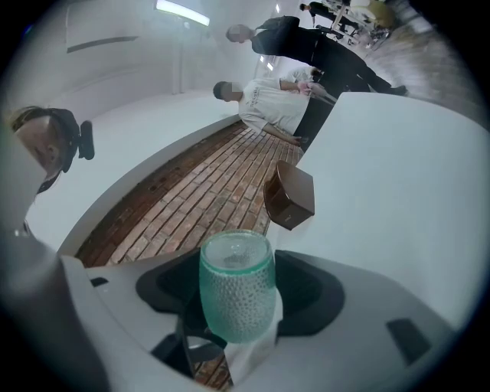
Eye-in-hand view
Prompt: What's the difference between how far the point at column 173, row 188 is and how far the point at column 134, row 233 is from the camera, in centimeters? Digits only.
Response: 17.8

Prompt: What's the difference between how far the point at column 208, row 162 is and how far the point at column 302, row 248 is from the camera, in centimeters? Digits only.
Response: 51.5

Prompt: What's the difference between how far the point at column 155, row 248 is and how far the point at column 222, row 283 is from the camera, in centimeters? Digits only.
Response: 30.7

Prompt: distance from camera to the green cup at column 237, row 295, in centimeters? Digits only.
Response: 6.6

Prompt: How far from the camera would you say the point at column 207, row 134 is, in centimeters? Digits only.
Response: 85.7

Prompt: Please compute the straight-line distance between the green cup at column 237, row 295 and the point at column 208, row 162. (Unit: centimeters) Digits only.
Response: 75.9

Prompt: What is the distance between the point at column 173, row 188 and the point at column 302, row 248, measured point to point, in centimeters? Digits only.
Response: 61.0

